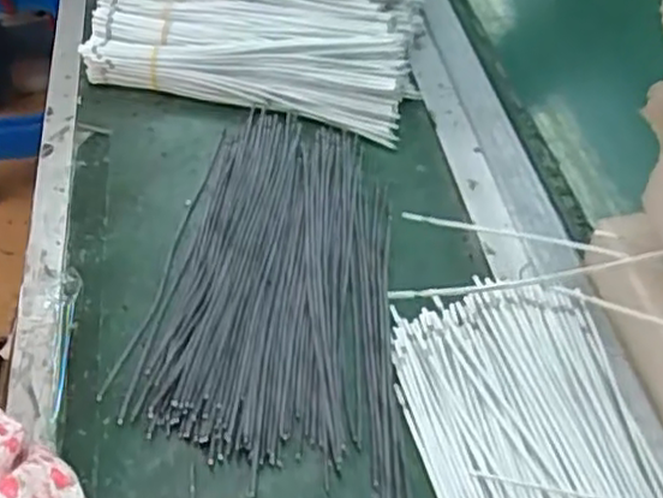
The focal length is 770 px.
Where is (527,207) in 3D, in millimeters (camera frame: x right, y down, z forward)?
(99, -21, 424)

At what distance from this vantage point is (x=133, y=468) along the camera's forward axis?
1.030ft

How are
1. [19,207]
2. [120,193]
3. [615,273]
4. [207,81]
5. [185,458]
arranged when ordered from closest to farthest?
1. [185,458]
2. [615,273]
3. [120,193]
4. [207,81]
5. [19,207]

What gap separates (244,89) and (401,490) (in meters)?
0.27

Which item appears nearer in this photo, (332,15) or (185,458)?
(185,458)

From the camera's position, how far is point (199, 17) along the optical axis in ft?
1.68

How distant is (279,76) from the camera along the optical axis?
0.48m

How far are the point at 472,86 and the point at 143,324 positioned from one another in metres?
0.26

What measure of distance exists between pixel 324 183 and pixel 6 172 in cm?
140.9

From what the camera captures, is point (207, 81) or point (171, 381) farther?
point (207, 81)

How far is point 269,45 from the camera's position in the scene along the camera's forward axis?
0.49 metres

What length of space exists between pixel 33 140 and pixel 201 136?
1115 millimetres

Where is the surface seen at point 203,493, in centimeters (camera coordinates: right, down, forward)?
(-5.3, 10.0, 30.9)

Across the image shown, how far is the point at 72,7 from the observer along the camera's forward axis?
60.1 cm

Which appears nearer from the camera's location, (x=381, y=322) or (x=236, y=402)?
(x=236, y=402)

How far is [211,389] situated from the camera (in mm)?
334

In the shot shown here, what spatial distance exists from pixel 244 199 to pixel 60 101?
158 millimetres

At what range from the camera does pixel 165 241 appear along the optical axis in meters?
0.41

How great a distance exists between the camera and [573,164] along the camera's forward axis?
0.47m

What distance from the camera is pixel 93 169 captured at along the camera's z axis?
446 millimetres

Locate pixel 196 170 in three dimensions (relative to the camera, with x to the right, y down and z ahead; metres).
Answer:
(-0.081, -0.046, 0.447)

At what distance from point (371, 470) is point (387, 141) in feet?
0.69

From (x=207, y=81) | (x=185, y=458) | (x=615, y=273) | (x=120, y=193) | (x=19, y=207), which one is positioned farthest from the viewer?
(x=19, y=207)
